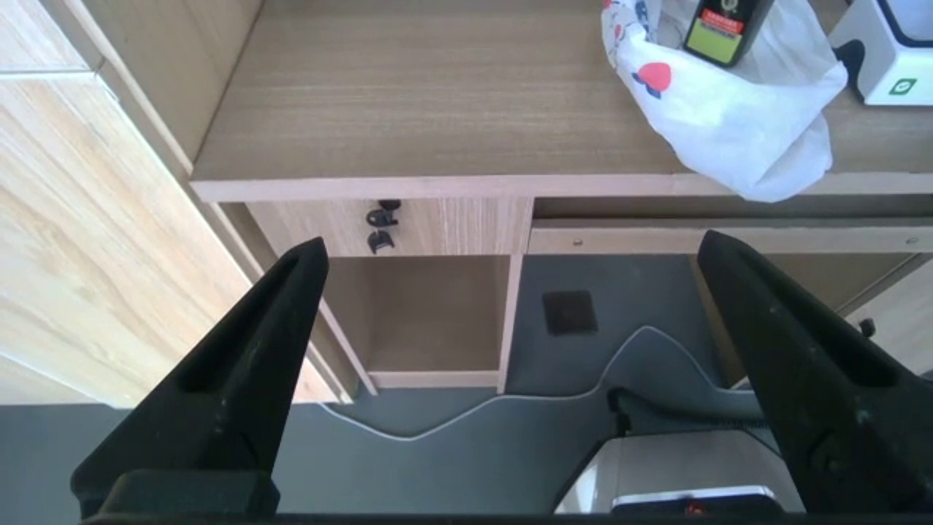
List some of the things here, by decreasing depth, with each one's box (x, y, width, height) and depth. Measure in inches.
1. wooden cabinet: [325, 257, 194, 132], 39.9 in
2. wooden cabinet: [847, 257, 86, 116], 28.5 in
3. wooden cabinet: [691, 254, 242, 131], 27.1 in
4. wooden cabinet: [0, 0, 356, 407], 21.9 in
5. wooden cabinet: [248, 198, 284, 59], 20.3 in
6. black bottle: [684, 0, 90, 67], 19.4 in
7. white plastic device: [829, 0, 104, 106], 17.9 in
8. white plastic bag: [602, 0, 245, 203], 14.8 in

